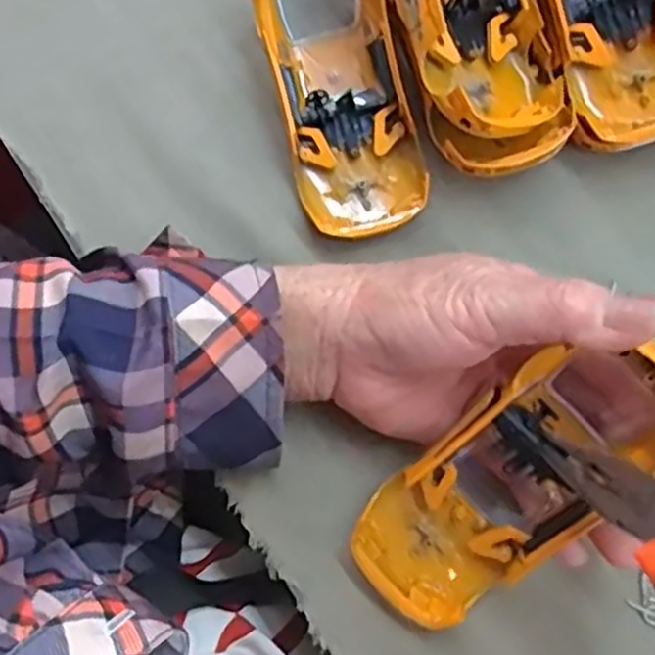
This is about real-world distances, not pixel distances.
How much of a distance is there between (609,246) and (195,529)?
233mm

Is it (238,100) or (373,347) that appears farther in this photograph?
(238,100)

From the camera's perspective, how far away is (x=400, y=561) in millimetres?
303

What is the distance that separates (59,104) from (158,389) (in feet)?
0.57

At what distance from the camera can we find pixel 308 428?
314 mm

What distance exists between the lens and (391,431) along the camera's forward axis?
0.960ft

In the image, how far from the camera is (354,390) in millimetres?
283

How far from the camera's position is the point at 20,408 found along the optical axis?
275 millimetres

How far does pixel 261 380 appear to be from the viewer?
28.0 cm

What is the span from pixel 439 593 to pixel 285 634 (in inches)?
3.77

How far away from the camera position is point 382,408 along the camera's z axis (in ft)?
0.93

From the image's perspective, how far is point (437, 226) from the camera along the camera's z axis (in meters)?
0.33

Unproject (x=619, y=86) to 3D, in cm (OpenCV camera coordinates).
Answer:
(11.9, -9.9, 32.4)

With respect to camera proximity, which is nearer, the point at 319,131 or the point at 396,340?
the point at 396,340

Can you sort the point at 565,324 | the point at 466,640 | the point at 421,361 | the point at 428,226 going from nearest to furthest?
the point at 565,324
the point at 421,361
the point at 466,640
the point at 428,226

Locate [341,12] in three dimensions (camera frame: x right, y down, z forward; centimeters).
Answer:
(0.6, -14.1, 34.8)

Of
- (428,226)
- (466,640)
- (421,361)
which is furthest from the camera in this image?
(428,226)

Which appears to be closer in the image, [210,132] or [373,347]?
[373,347]

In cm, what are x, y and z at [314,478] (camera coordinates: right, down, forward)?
(-0.5, 6.1, 31.4)

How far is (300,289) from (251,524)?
99 mm

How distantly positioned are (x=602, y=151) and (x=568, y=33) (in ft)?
0.17

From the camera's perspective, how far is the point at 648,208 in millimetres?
329

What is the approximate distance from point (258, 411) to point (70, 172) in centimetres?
15.5
